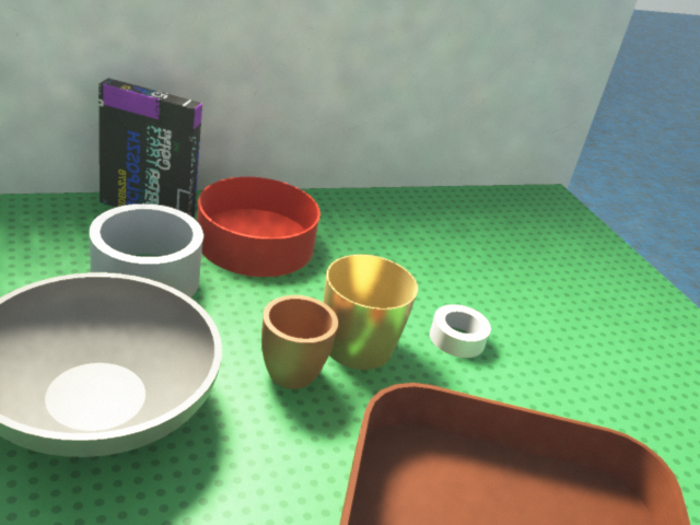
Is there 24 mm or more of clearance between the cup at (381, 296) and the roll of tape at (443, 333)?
Yes.

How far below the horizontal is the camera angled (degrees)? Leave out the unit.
33

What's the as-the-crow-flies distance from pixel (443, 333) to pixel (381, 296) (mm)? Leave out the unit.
61

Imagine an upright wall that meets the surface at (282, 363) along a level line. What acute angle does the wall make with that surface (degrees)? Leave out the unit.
7

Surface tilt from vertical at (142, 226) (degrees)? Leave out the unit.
0

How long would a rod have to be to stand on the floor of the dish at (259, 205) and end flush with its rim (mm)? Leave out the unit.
36

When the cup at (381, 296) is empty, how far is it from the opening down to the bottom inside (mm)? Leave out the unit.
64

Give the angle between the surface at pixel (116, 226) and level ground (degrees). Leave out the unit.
90

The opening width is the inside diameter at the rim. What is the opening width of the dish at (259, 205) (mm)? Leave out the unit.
110

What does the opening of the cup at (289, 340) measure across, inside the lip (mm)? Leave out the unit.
48

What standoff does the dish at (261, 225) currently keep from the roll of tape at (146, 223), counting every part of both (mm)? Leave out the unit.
18

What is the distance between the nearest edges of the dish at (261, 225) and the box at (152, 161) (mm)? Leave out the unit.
10

